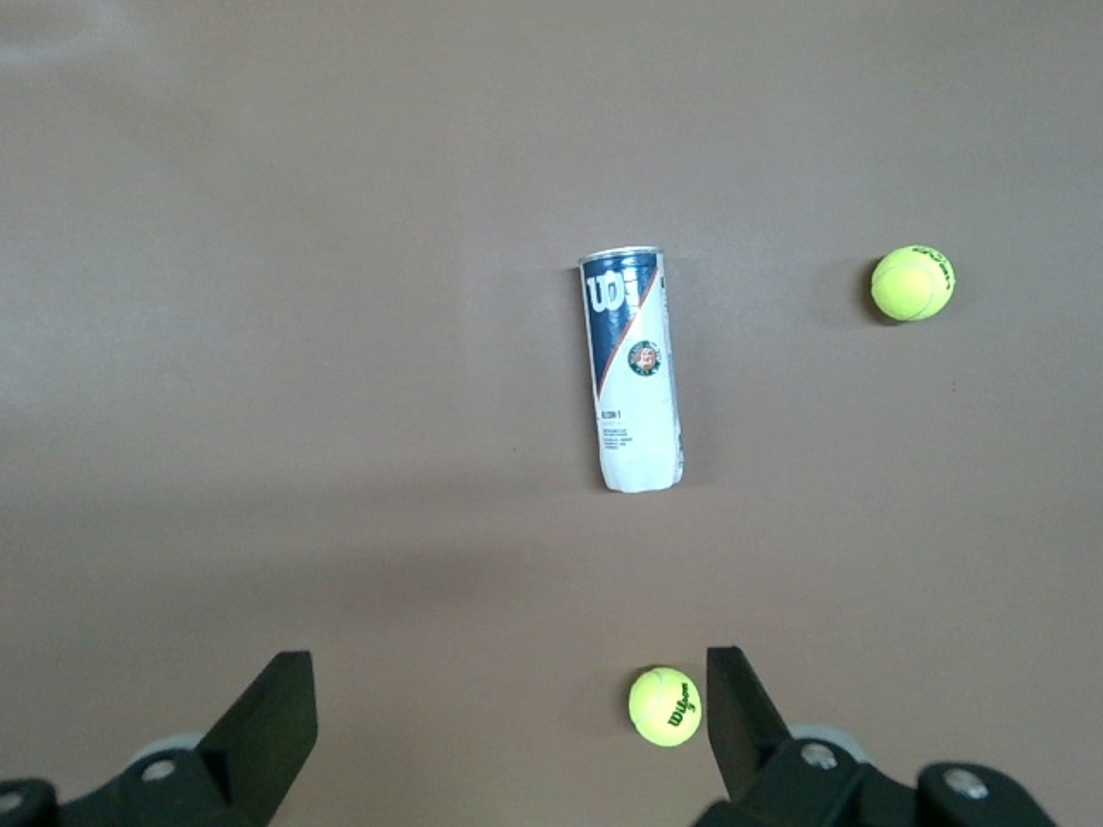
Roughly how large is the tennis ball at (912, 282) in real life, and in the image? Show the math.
Actual size ≈ 6.6 cm
Endpoints: (886, 256), (939, 309)
Size in the image = √((939 − 886)² + (309 − 256)²) = 75 px
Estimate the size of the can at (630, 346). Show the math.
Actual size ≈ 20.7 cm
Endpoints: (620, 249), (645, 489)
Size in the image = √((645 − 620)² + (489 − 249)²) = 241 px
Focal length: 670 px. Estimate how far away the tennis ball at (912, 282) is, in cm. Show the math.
Depth = focal length × actual size / size in the image = 670 × 6.6 / 75 = 59.0 cm
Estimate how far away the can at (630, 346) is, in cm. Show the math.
Depth = focal length × actual size / size in the image = 670 × 20.7 / 241 = 57.5 cm
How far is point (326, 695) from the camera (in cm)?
66.6
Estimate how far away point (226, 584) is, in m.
0.657
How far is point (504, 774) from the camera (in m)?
0.673
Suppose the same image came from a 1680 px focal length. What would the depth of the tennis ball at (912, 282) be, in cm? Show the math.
Depth = focal length × actual size / size in the image = 1680 × 6.6 / 75 = 147.8 cm
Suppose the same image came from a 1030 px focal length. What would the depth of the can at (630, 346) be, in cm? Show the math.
Depth = focal length × actual size / size in the image = 1030 × 20.7 / 241 = 88.5 cm
